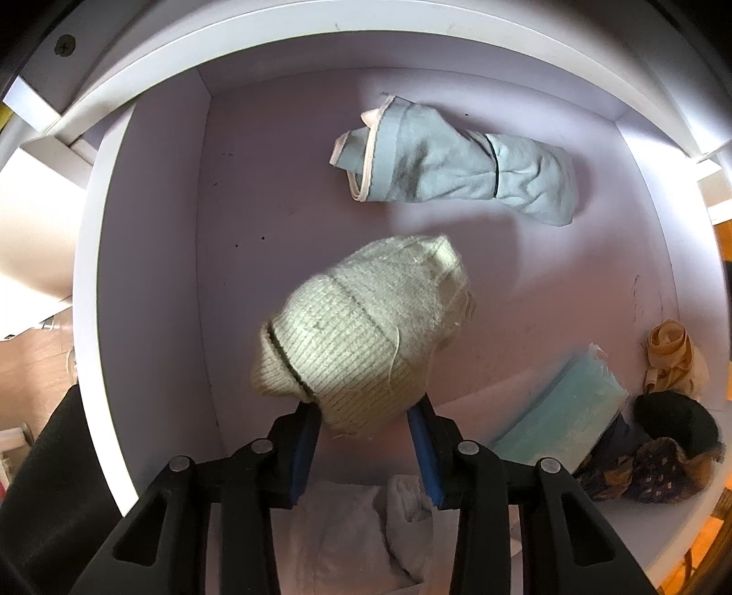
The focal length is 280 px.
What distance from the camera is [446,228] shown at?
0.537 ft

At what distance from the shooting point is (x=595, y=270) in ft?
0.558

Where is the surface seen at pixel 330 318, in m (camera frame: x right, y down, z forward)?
(-0.010, 0.001, 0.087)

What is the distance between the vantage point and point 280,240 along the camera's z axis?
15.8cm

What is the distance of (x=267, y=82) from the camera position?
0.551ft

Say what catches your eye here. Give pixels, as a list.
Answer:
- white drawer [151,256]

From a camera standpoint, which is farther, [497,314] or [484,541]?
[497,314]

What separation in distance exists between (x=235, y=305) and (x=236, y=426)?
0.243 feet

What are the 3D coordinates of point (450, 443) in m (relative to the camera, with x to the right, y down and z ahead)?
(0.027, 0.039, 0.076)

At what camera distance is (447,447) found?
75mm

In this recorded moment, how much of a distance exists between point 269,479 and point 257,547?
0.076 feet

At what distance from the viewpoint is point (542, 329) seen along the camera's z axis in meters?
0.164

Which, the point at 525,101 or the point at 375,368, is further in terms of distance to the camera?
the point at 525,101

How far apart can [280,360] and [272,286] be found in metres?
0.079

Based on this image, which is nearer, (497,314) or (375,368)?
(375,368)

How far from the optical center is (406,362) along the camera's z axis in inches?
3.42

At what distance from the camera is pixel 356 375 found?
0.282ft

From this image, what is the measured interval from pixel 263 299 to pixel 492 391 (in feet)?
0.496
